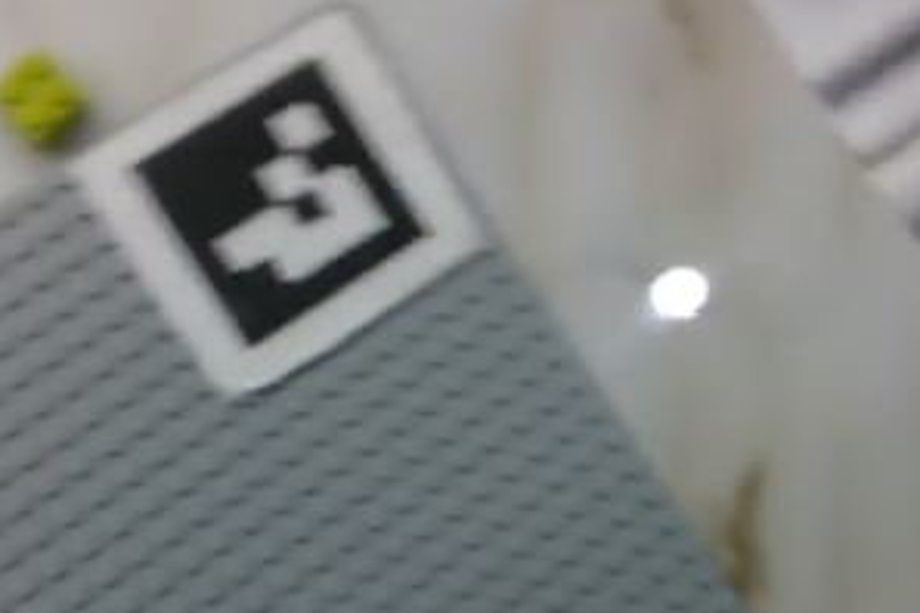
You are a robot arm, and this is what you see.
Tell me the distance from the camera to the black-and-white corner marker. Report lengths in inches. No need to be exact. Leave out the unit.
13
Let's figure out how wide the black-and-white corner marker is. Report lengths in inches. No need to be exact. Leave out the unit.
3
